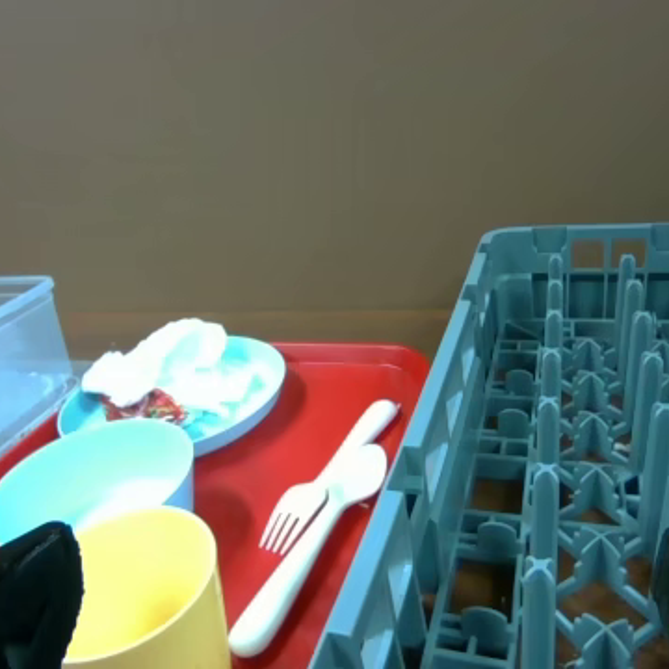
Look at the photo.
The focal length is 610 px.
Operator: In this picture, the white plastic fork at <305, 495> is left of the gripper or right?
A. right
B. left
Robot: B.
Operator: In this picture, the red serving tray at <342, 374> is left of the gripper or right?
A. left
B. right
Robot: A.
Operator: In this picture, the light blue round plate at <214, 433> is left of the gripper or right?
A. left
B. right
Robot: A.
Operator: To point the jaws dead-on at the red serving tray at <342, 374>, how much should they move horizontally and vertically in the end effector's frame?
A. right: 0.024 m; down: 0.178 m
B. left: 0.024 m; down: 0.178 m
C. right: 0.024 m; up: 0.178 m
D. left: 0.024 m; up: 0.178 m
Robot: B.
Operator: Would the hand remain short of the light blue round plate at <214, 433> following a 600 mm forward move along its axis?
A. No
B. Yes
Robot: A.
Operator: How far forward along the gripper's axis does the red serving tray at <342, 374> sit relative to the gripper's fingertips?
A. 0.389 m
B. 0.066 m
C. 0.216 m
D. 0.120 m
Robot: A.
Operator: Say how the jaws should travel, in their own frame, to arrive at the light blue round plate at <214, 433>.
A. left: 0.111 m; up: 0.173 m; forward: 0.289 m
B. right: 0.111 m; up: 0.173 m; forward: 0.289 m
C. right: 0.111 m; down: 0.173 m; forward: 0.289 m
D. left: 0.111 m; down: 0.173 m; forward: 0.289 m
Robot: D.
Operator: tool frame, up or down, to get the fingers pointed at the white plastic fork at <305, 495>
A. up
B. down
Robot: B.
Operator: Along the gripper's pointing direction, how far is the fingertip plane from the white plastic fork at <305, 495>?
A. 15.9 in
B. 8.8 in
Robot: B.
